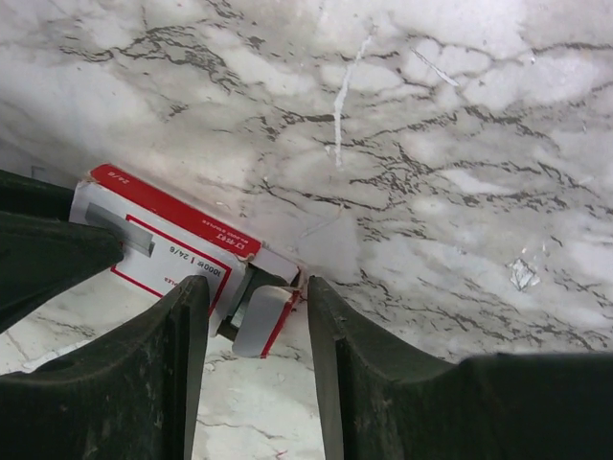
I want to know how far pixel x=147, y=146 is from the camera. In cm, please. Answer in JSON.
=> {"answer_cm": 15.0}
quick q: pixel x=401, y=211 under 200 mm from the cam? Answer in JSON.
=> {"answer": true}
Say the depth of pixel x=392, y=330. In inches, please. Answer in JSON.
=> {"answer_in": 6.4}
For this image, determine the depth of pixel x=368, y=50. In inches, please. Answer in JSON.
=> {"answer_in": 5.0}
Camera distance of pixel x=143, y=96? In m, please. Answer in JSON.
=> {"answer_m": 0.143}
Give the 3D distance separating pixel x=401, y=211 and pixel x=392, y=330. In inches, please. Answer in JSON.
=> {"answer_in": 1.9}
